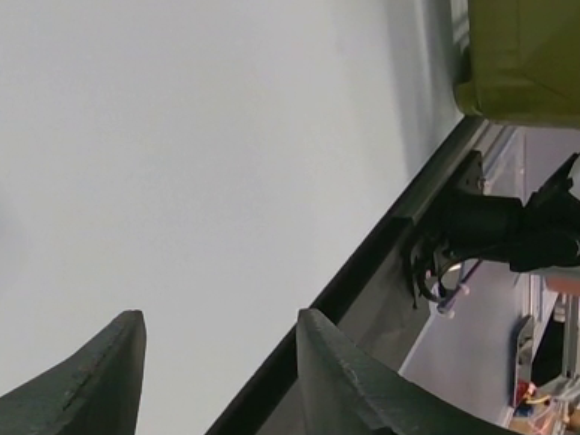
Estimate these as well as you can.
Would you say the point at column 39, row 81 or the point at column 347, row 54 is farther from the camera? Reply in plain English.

Probably the point at column 347, row 54.

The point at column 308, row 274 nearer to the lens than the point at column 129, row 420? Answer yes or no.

no

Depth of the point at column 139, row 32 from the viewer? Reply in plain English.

Depth: 25.3 cm.

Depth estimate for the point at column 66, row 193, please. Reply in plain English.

22.7 cm or so.

